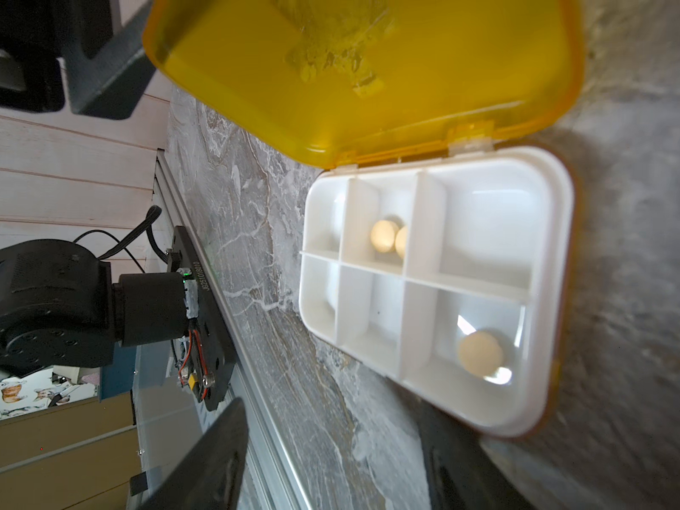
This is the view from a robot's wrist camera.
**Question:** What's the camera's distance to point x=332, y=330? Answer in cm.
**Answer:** 11.2

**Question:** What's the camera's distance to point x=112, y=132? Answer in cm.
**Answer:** 42.0

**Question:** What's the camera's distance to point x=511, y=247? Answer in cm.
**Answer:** 7.6

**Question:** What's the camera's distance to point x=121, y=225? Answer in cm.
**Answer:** 50.2

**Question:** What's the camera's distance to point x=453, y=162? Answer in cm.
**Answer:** 7.8

